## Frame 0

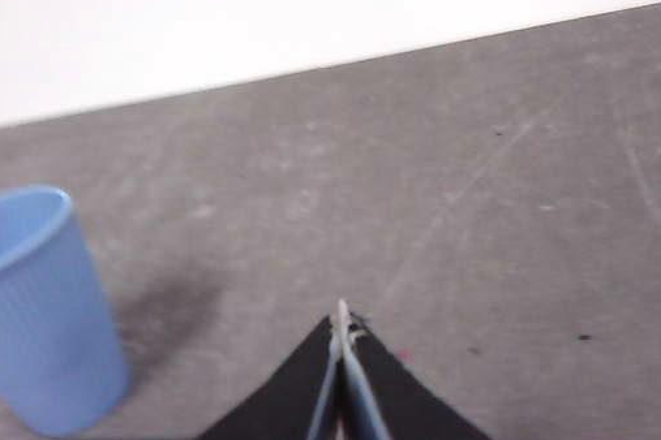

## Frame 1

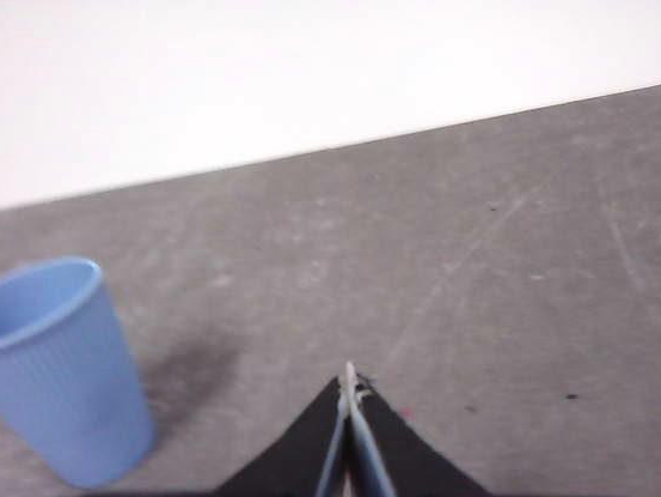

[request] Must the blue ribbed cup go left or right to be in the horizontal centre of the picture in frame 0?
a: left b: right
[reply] b
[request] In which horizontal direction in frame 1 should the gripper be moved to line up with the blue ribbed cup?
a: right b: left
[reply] b
